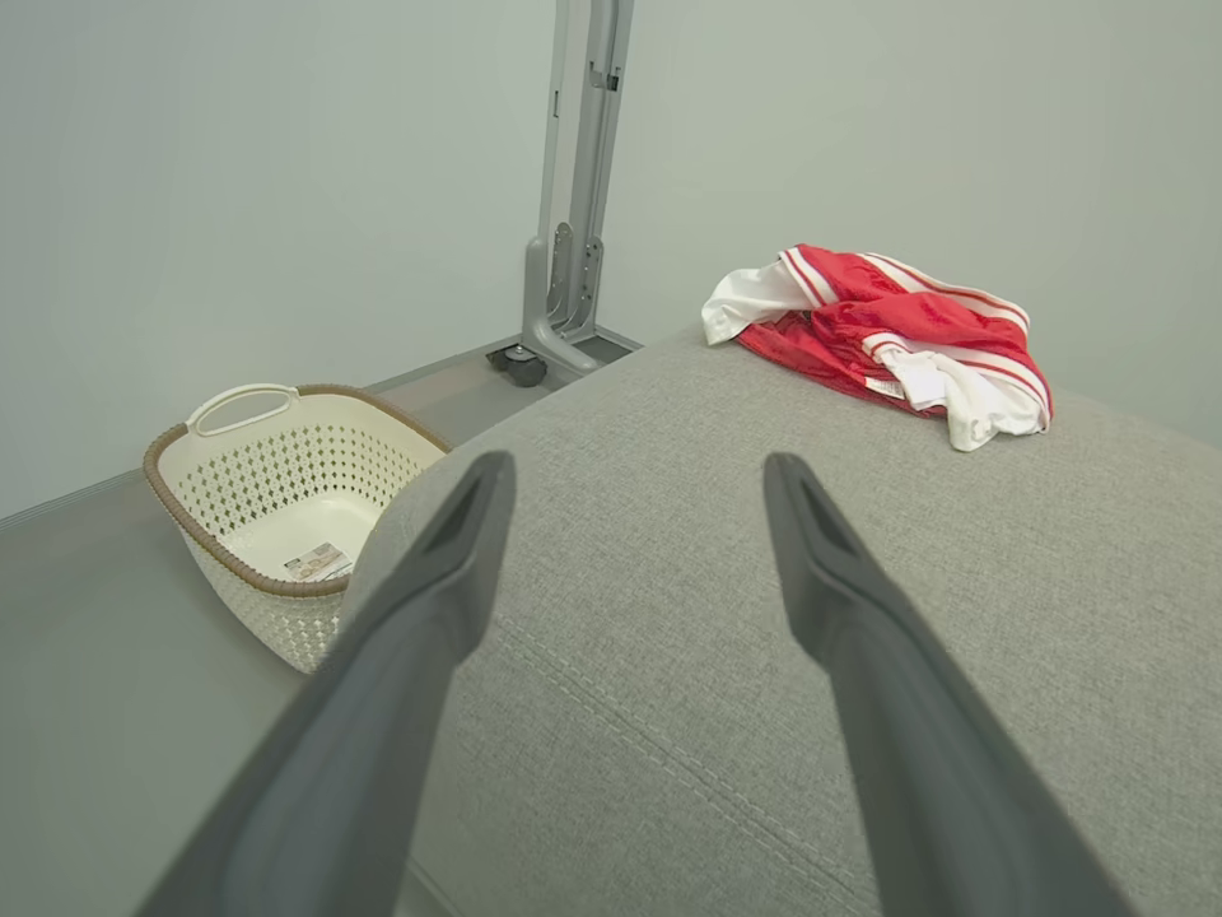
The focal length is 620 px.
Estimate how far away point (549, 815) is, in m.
0.238
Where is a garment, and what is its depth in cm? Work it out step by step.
Pixel: (910, 341)
Opposite edges: (739, 271), (1051, 404)
Size in the image = √((1051 - 739)² + (404 - 271)²) = 339 px
Actual size ≈ 23.4 cm
Depth = focal length · actual size / size in the image = 620 · 23.4 / 339 = 42.8 cm
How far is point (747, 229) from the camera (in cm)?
94.5
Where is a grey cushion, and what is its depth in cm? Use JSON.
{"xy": [1183, 619], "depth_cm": 28.0}
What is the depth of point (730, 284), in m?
0.503
